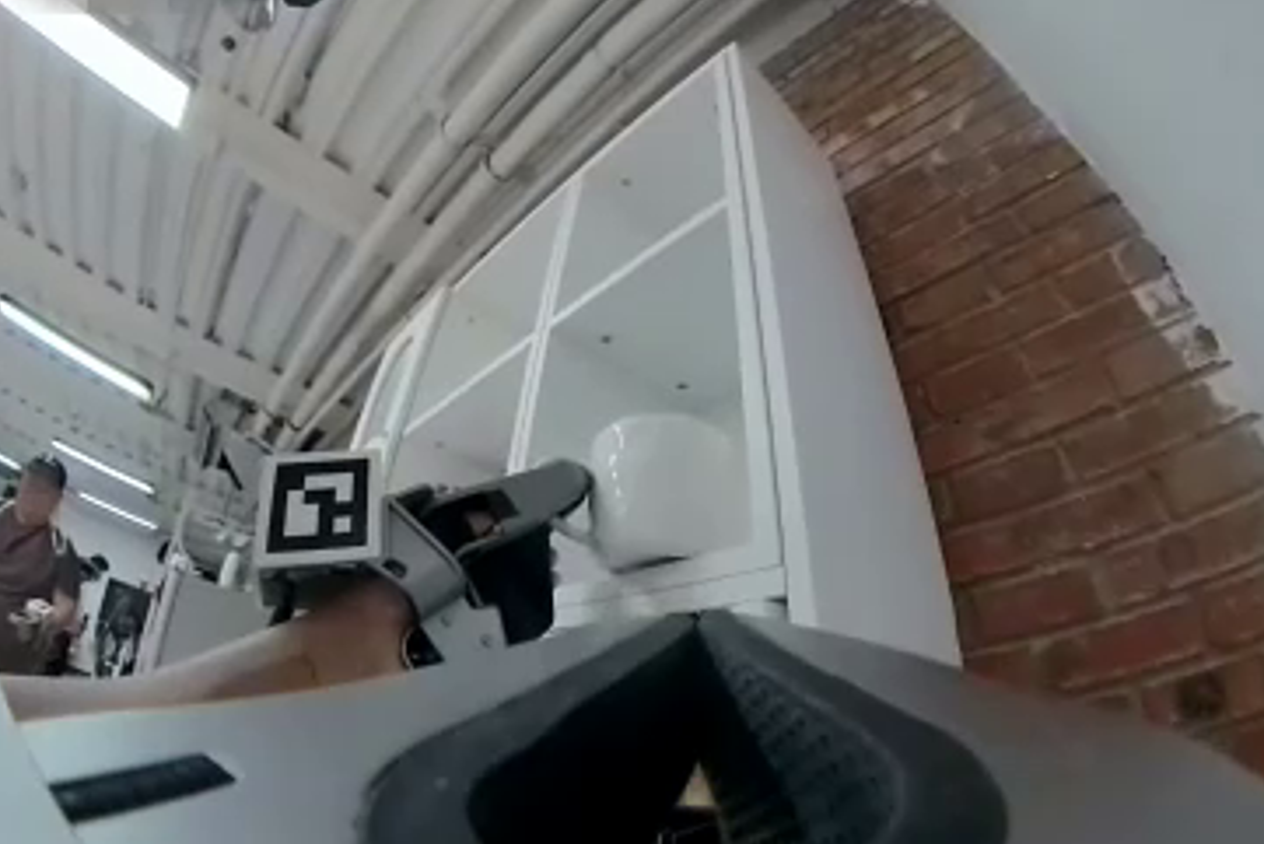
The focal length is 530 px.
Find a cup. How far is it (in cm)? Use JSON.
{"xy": [667, 492], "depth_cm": 31.8}
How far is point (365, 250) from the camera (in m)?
1.73
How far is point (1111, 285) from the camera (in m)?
0.48
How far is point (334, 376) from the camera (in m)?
2.35
